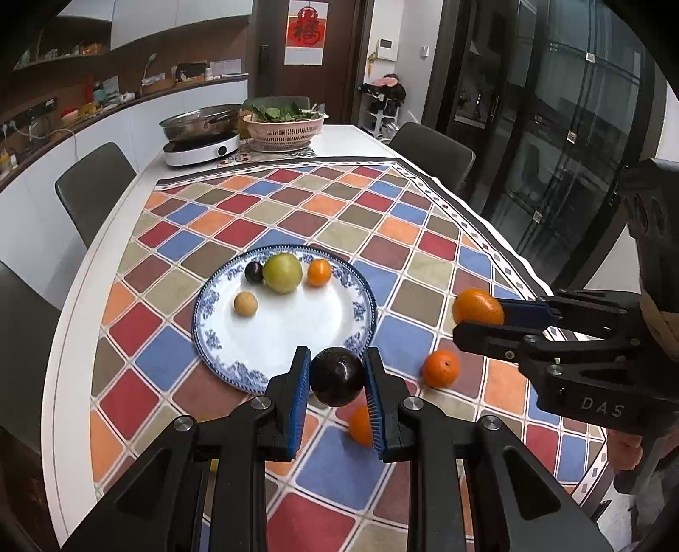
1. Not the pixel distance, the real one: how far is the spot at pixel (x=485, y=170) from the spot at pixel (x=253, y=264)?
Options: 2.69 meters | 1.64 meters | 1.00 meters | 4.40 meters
1.64 meters
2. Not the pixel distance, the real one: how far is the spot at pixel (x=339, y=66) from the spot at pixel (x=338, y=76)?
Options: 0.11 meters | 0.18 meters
0.11 meters
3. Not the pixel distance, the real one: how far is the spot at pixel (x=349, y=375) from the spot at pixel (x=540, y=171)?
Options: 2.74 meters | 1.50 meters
1.50 meters
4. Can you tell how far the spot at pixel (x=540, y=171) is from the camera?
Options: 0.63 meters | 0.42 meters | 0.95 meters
0.95 meters
